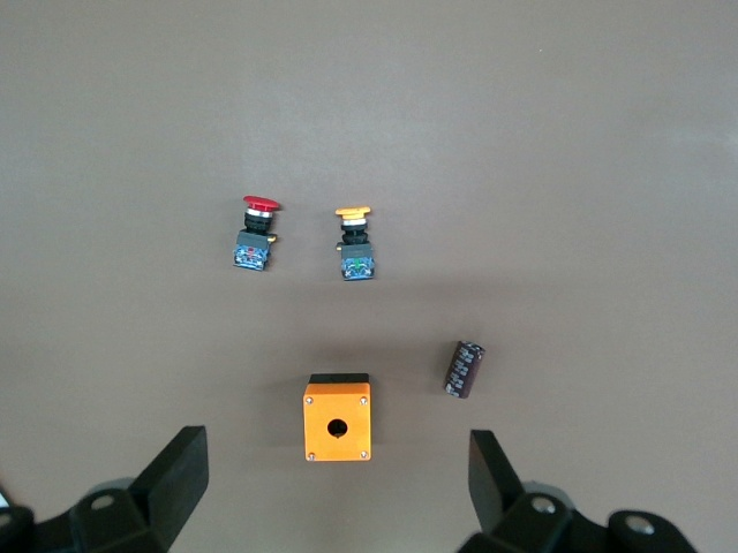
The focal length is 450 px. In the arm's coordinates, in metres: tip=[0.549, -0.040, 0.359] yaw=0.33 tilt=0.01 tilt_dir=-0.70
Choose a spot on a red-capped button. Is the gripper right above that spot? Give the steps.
Red-capped button: at (257, 233)
Spot straight below the gripper: (357, 289)
Error right in the image ≈ -0.109 m
Error up in the image ≈ 0.069 m
Image right, in the arm's axes = (cos(yaw), sin(yaw)) = (cos(0.33), sin(0.33)) = (0.946, 0.324)
Image up, in the arm's axes = (-sin(yaw), cos(yaw)) = (-0.324, 0.946)
Move = error right * image right + error up * image up = -0.109 * (0.946, 0.324) + 0.069 * (-0.324, 0.946) = (-0.125, 0.030) m
Goal = tip + move = (0.549, -0.040) + (-0.125, 0.030) = (0.424, -0.010) m
Length of the move = sqrt((-0.125)^2 + 0.030^2) = 0.129 m
Lined up (within 0.02 m)? 0.129 >= 0.02, so no
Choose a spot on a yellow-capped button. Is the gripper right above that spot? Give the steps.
Yellow-capped button: at (354, 244)
Spot straight below the gripper: (357, 289)
Error right in the image ≈ -0.002 m
Error up in the image ≈ 0.055 m
Image right, in the arm's axes = (cos(yaw), sin(yaw)) = (cos(0.33), sin(0.33)) = (0.946, 0.324)
Image up, in the arm's axes = (-sin(yaw), cos(yaw)) = (-0.324, 0.946)
Move = error right * image right + error up * image up = -0.002 * (0.946, 0.324) + 0.055 * (-0.324, 0.946) = (-0.020, 0.051) m
Goal = tip + move = (0.549, -0.040) + (-0.020, 0.051) = (0.529, 0.011) m
Length of the move = sqrt((-0.020)^2 + 0.051^2) = 0.055 m
Lined up (within 0.02 m)? 0.055 >= 0.02, so no
